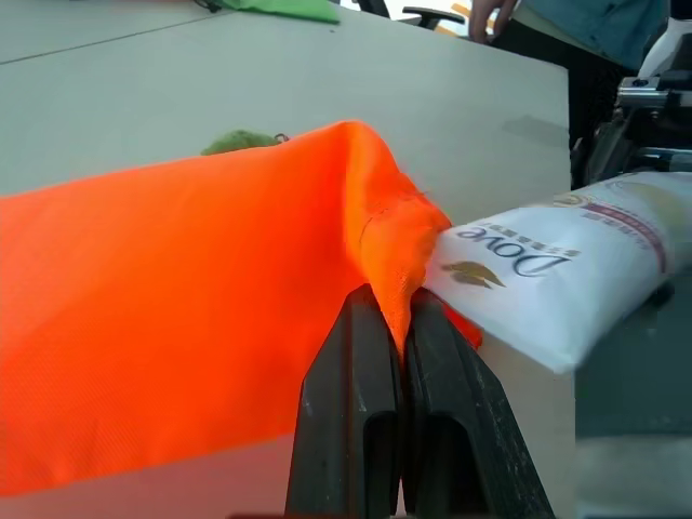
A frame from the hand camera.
How far is the surface at x=404, y=490 located from the surface at x=375, y=184? Reply in plain English.
Answer: roughly 2.9 in
Please tell me the depth of the surface at x=327, y=142 as seen from the camera. Reply in plain English.
Answer: 4.9 in, roughly.
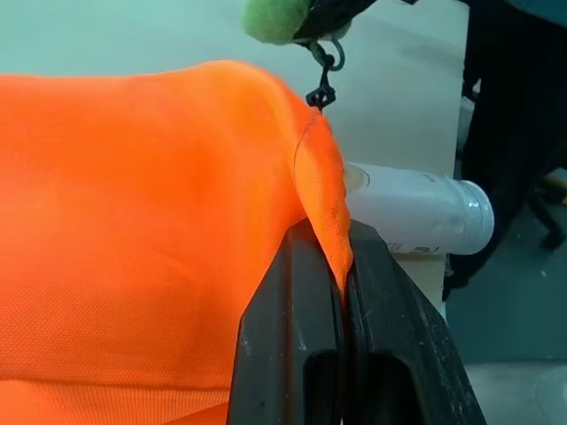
How far is the surface at x=36, y=161 located from the surface at x=396, y=269? Reply in plain English.
Answer: roughly 3.5 in
Please tell me the depth of the surface at x=353, y=396 as seen from the camera. Reply in plain English.
Answer: 2.6 in, roughly.
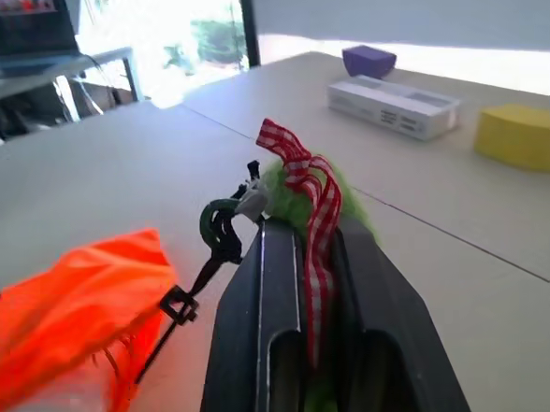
How far is the surface at x=459, y=110 located from the surface at x=388, y=87? Reply in plain English.
Answer: roughly 4.2 in
Please tell me the depth of the surface at x=459, y=110 as seen from the camera. Reply in plain English.
Answer: 19.6 in, roughly.
